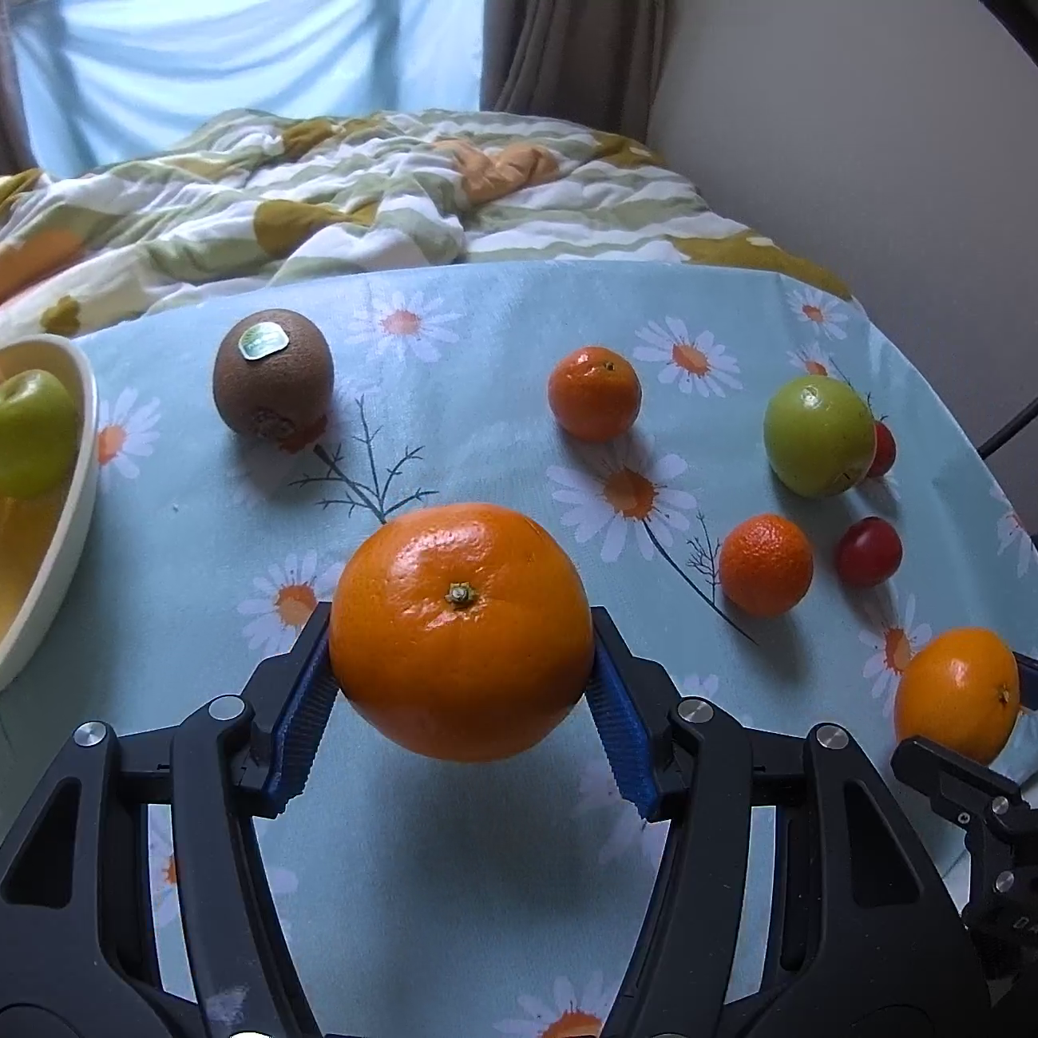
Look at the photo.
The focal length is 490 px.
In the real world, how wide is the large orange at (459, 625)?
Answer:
approx. 5.2 cm
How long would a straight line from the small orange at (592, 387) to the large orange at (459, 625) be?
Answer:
approx. 11.8 cm
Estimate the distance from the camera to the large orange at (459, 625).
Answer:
approx. 8.4 cm
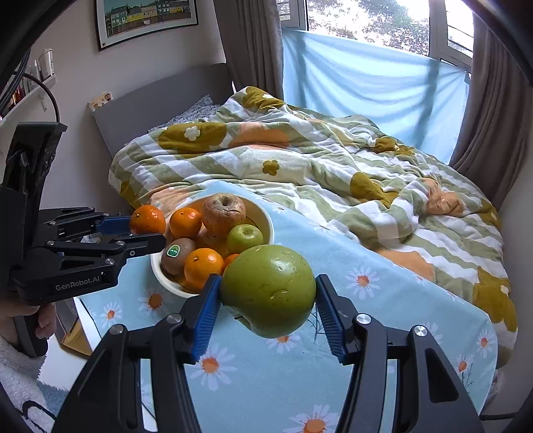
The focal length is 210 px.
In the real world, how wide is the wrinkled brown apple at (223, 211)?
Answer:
approx. 6.5 cm
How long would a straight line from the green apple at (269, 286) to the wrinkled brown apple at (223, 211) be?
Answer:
approx. 21.0 cm
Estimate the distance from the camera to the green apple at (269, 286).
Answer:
approx. 9.5 cm
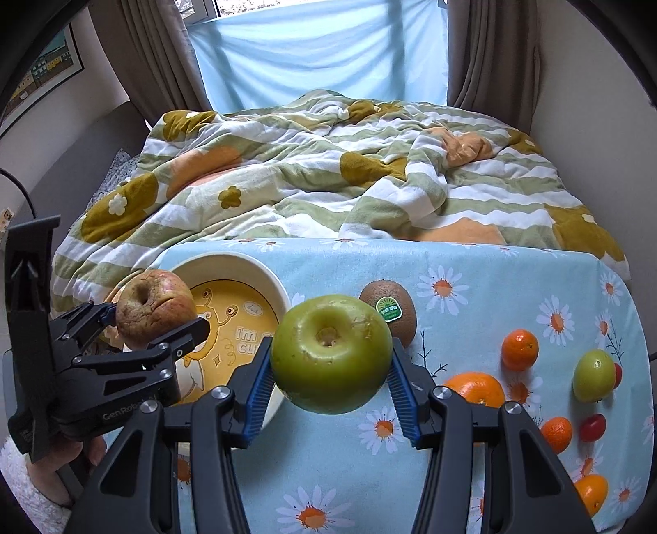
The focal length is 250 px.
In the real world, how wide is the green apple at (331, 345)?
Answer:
approx. 4.6 cm
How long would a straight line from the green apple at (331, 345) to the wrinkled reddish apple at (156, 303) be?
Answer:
approx. 13.0 cm
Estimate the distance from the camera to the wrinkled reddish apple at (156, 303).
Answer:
approx. 14.2 cm
